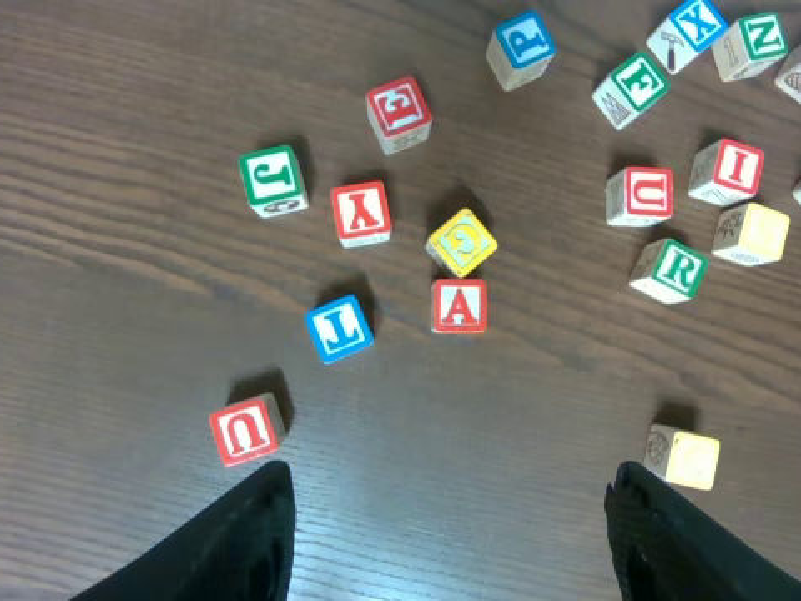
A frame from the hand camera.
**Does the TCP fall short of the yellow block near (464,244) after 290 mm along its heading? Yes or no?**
no

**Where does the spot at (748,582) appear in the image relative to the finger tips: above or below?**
The spot at (748,582) appears below the finger tips in the image.

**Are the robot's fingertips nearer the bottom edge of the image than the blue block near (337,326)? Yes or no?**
Yes.

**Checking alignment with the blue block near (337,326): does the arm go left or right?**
To line up with the blue block near (337,326), the gripper must shift left.

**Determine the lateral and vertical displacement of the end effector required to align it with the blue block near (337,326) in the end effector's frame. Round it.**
In the gripper's frame, pointing the fingers straight at the blue block near (337,326) calls for a shift of 2 in left and 3 in down.

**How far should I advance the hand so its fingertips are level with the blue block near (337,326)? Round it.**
To be level with the blue block near (337,326), the gripper must still advance 8 in.

